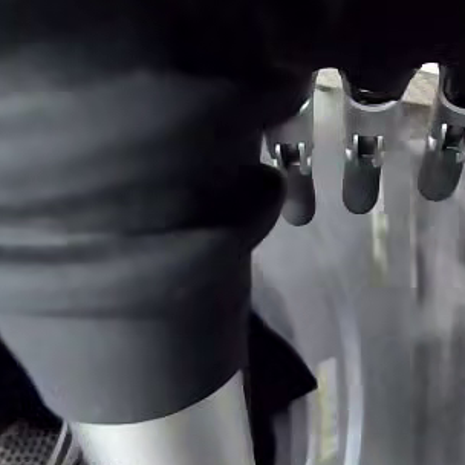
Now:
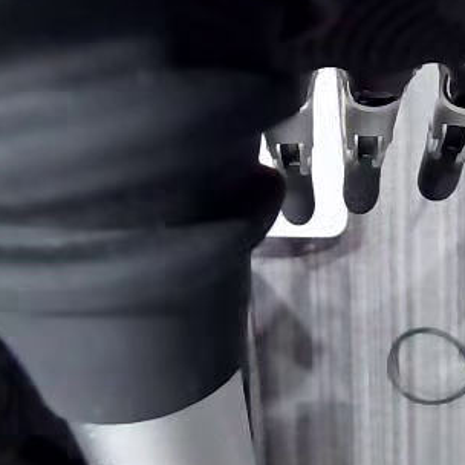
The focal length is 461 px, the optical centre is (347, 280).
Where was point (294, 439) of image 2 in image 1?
[450, 347]
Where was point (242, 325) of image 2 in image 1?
on the gripper
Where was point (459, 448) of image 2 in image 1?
out of view
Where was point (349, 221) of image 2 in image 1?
out of view
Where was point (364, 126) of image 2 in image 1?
on the gripper
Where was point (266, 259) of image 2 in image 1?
hidden
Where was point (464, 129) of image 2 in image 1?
on the gripper
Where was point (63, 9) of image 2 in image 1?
on the gripper
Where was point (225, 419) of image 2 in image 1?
on the gripper
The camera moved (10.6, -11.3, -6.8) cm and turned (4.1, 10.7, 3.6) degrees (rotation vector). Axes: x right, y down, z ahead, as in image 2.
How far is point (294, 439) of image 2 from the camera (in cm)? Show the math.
Same point in image 1: (450, 347)
Lens distortion: small
Corrected for the turn = (450, 347) rotated by (-4.1, -10.7, -3.6) degrees = (368, 375)
Shift in x = 368 − 294 = 74 px
Pixels from centre = 368 − 347 = 21 px
Depth = (focal length × move right − pixels from centre × move ahead) / shift = (461 × 10.6 − 21 × (-6.8)) / 74 = (4886.6 − (-142.8)) / 74 = 5029.4 / 74 = 68.0 cm
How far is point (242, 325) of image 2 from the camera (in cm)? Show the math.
Same point in image 1: it moves with the camera, so can't triangulate
Depth by eye ≈ 6.8 cm
